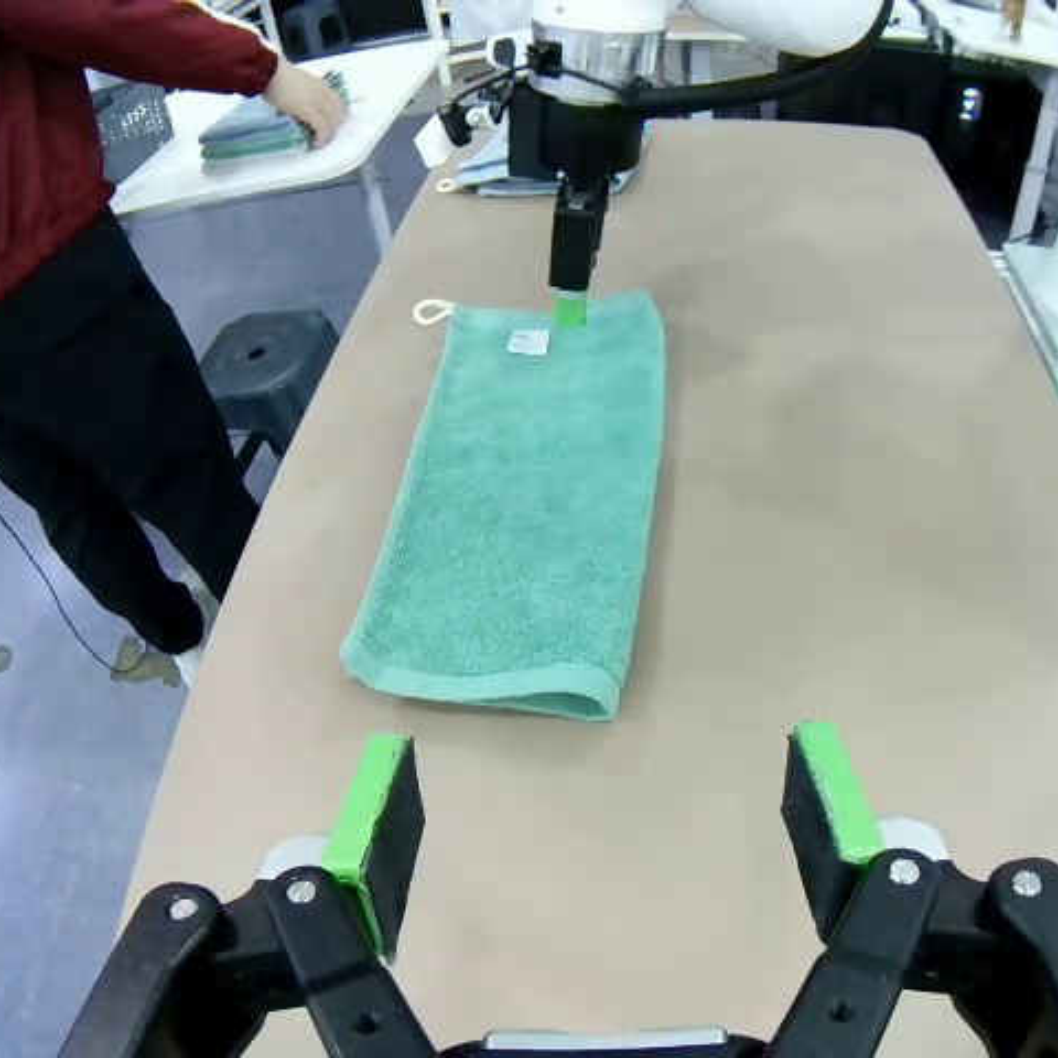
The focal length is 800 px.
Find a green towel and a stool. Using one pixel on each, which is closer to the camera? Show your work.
Green towel: at (508, 574), depth ~ 49.0 cm
Stool: at (263, 364), depth ~ 141.7 cm
Compare the depths: 49.0 < 141.7
Closer to the camera: green towel
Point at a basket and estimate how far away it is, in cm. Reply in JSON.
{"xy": [131, 111], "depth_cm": 100.9}
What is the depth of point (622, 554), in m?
0.492
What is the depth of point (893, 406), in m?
0.559
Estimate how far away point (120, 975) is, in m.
0.073
